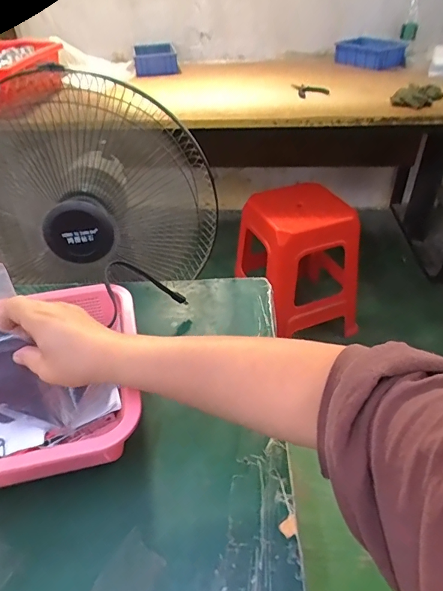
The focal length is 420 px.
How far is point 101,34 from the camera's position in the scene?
1.626 m

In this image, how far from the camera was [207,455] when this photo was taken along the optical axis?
421mm

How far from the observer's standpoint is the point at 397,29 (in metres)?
1.319

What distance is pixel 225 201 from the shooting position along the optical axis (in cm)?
206.7

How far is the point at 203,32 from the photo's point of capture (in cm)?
160.7

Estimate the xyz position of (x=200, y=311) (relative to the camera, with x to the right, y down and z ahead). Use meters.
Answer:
(-0.029, 0.022, 0.580)

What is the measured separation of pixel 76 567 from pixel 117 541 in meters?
0.037

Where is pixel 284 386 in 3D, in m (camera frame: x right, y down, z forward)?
(0.048, 0.070, 0.320)

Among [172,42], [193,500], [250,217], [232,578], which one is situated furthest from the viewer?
[172,42]

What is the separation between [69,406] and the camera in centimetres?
40.0

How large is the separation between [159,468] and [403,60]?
4.623 ft

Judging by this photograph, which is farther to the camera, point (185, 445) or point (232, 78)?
point (232, 78)

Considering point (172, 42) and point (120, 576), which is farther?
point (172, 42)

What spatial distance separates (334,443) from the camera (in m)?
0.281

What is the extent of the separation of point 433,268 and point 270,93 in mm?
949

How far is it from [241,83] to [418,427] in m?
1.487

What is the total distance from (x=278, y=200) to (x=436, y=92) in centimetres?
49.3

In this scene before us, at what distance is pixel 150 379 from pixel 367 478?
0.590 ft

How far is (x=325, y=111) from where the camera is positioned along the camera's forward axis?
118.0 centimetres

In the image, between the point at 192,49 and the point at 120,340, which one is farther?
the point at 192,49

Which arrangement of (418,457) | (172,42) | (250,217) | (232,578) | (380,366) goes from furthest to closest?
(172,42)
(250,217)
(232,578)
(380,366)
(418,457)

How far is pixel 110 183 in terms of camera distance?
660mm

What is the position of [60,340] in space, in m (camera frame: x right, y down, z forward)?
(-0.135, 0.037, 0.348)
